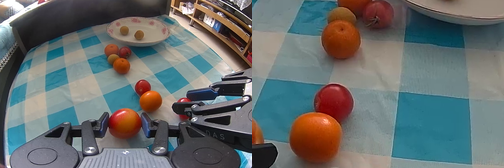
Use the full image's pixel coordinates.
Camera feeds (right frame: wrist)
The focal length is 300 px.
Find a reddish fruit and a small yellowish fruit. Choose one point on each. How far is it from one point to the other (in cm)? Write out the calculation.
Reddish fruit: at (378, 13), depth ≈ 25.0 cm
Small yellowish fruit: at (341, 14), depth ≈ 25.0 cm
Offset in the image plane ≈ 3.2 cm
Depth offset = 25.0 - 25.0 = 0.0 cm
Straight-line distance = sqrt(offset in the image plane^2 + depth offset^2) = sqrt(3.2^2 + 0.0^2) = 3.2 cm
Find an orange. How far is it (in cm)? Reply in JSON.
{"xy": [316, 137], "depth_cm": 17.5}
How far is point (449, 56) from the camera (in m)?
0.242
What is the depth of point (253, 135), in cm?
16.7
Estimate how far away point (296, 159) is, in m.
0.192
